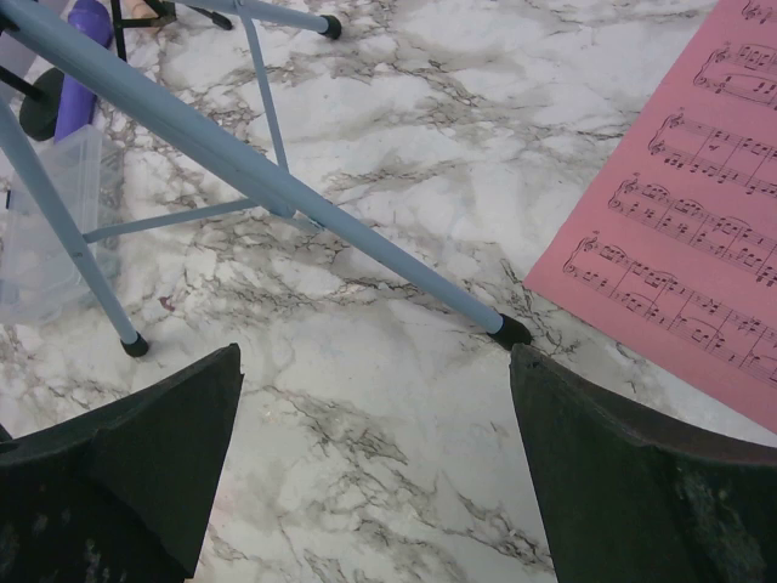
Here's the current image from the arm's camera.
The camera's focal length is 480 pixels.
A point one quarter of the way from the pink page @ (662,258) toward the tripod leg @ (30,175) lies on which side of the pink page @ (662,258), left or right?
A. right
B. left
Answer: B.
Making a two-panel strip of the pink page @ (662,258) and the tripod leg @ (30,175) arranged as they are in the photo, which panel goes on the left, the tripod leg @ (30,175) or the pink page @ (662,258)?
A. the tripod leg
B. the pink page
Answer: A.
